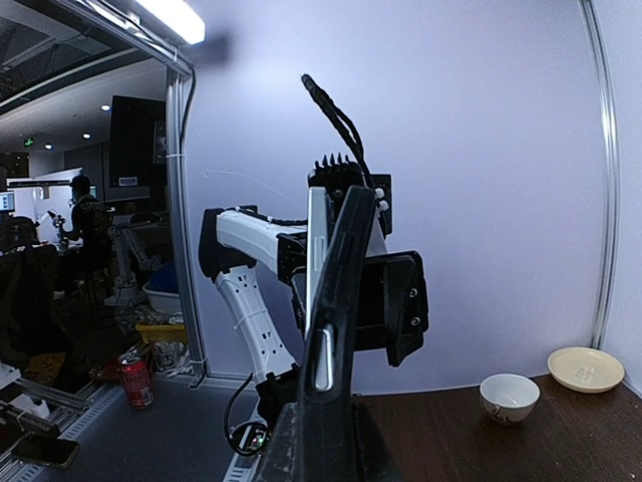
What is the distance between the camera and the spot at (61,298)?
Answer: ~2.849 metres
What's the z-distance of the spot at (408,263) from the camera?
Answer: ~0.228 metres
The spot at (92,226) vs the spot at (164,305): how much deeper into the scene is the first?
Answer: ~2.004 metres
Where along the depth axis is the spot at (83,225), counting from the camera?
Answer: ~2.900 metres
What is the distance between the camera and the spot at (90,21)?
Answer: ~0.339 metres
What's the spatial distance between the spot at (408,263) and the spot at (90,21)?
Answer: ~0.527 metres
Range to the spot at (320,135)?
Answer: ~0.659 metres
